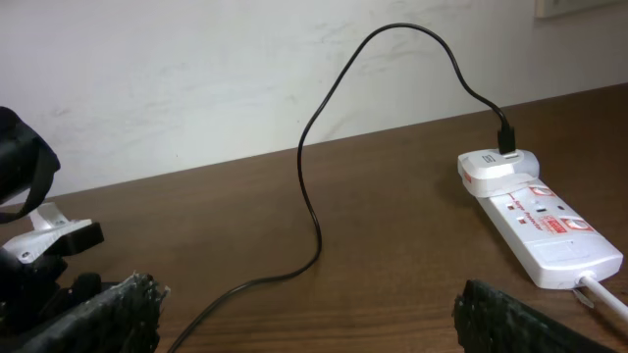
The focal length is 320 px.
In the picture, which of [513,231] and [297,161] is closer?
[513,231]

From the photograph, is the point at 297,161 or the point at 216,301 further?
the point at 297,161

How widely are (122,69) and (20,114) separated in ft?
0.812

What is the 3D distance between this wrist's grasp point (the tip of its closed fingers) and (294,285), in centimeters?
24.4

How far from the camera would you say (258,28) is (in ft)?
1.756

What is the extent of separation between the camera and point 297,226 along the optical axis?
410mm

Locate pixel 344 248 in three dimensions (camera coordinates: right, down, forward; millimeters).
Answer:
(38, 82, 356)

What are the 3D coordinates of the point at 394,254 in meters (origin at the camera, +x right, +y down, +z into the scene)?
(0.087, 0.082, 0.332)

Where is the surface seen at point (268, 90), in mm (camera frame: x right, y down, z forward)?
(-78, -155, 584)

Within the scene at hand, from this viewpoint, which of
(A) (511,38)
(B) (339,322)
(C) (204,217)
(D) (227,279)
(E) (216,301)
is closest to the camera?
(B) (339,322)

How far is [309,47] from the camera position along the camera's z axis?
1.793 ft

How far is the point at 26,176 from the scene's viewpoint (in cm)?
26.3

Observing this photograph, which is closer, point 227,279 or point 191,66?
point 227,279

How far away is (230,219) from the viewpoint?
464 millimetres

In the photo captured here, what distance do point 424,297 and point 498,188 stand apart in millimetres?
143

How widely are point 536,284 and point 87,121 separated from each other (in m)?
0.753

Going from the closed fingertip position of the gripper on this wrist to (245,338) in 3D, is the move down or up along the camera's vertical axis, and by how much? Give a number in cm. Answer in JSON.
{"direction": "down", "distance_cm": 11.2}

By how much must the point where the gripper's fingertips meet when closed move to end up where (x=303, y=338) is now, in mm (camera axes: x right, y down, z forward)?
(-6, 105, 177)

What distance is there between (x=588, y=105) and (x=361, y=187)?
1.317ft

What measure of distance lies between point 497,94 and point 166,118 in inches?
24.37

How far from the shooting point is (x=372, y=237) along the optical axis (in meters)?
0.362

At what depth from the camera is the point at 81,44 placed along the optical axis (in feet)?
1.828

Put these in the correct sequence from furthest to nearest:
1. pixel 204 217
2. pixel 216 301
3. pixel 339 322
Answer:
pixel 204 217, pixel 216 301, pixel 339 322

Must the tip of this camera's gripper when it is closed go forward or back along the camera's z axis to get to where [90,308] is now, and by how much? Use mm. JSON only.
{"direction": "back", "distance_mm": 26}

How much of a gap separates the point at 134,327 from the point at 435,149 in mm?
489

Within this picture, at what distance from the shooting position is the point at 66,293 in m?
0.271

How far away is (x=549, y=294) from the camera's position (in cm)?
25.5
